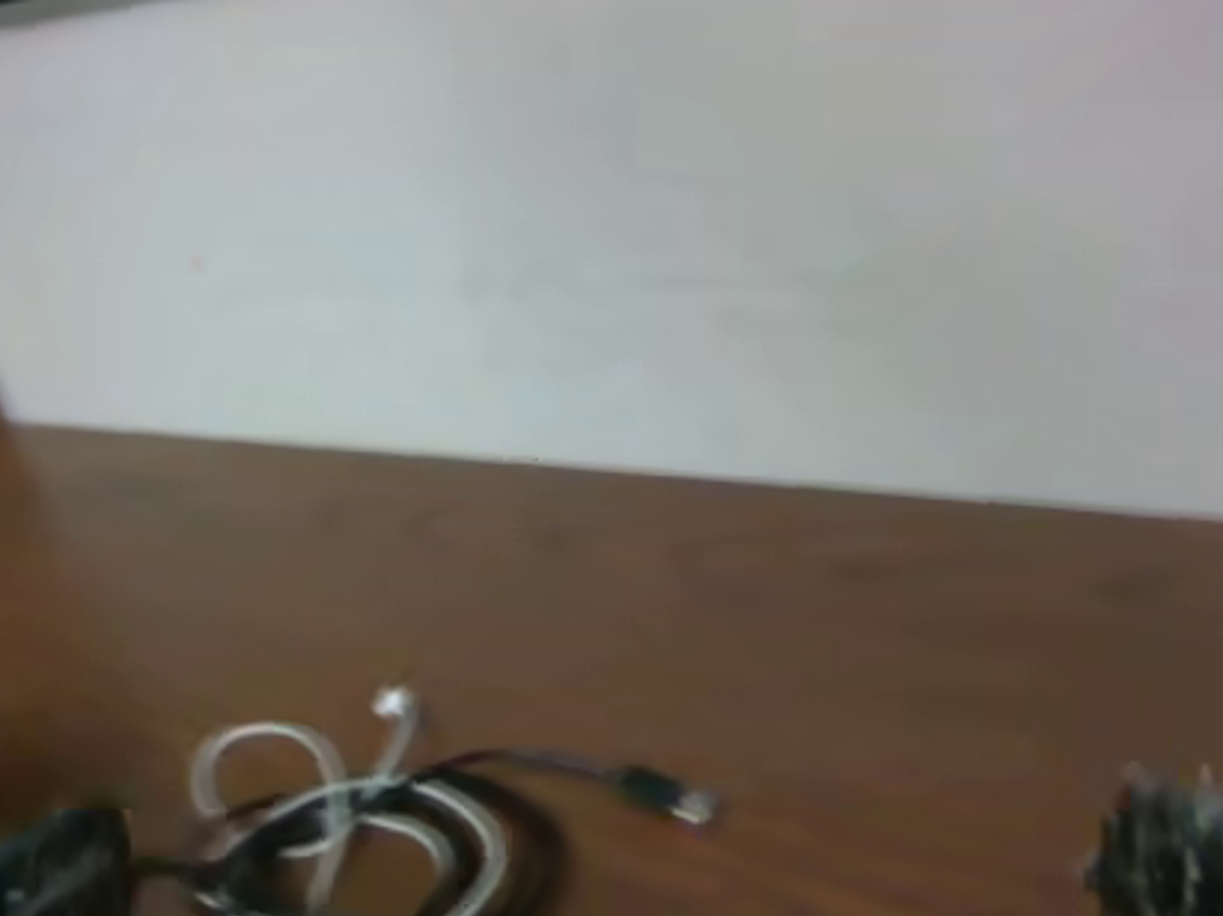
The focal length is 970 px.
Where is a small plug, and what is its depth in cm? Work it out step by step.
Position in the image: (656, 792)
Opposite edges: (616, 778), (714, 811)
Apparent span = sqrt((714 - 616)**2 + (811 - 778)**2) = 103 px
Actual span ~ 4.4 cm
Depth = focal length * actual span / apparent span = 970 * 4.4 / 103 = 41.4 cm
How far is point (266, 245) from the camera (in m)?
0.76
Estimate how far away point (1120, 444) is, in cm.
55.4
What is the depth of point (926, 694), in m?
0.45
